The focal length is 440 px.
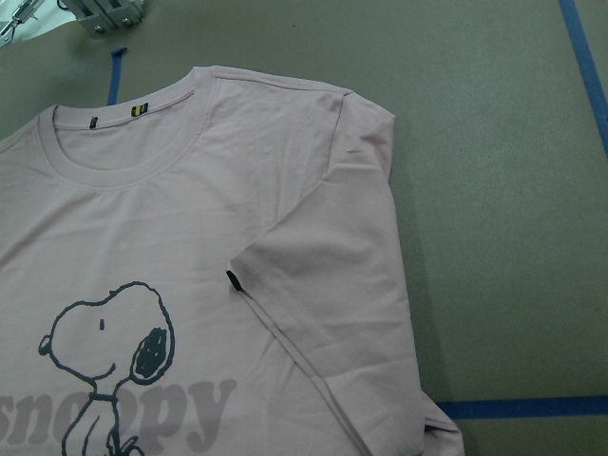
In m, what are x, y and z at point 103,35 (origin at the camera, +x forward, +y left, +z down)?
(0.459, 0.212, -0.200)

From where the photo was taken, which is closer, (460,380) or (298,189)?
(460,380)

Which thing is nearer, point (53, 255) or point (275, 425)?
point (275, 425)

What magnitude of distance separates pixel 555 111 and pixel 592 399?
7.40 inches

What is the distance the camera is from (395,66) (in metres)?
0.354

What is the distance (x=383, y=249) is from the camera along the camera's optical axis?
302 mm

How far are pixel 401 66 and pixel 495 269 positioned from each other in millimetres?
178

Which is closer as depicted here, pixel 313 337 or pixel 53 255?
pixel 313 337

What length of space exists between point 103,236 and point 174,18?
23.2 centimetres

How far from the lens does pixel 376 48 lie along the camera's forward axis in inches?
14.37

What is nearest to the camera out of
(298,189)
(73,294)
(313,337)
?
(313,337)

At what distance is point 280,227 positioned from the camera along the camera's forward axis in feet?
1.074

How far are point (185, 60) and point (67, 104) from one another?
13.2 cm

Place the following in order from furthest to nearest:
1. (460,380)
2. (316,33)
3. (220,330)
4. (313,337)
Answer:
(316,33) > (220,330) > (313,337) > (460,380)

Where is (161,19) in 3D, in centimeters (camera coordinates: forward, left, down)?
(44.6, 14.6, -21.1)

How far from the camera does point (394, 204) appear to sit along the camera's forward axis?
12.26 inches

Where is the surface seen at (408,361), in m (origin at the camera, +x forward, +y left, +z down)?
(0.270, -0.063, 0.083)

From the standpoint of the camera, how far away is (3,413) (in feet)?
1.111

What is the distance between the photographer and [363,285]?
29.7cm

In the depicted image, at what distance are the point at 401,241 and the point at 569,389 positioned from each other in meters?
0.130

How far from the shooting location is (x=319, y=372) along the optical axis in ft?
0.942

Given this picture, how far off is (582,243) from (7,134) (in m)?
0.522

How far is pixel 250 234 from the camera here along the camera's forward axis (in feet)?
1.104
